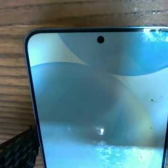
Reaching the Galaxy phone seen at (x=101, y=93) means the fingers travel 0 centimetres left, 3 centimetres up and 0 centimetres back.
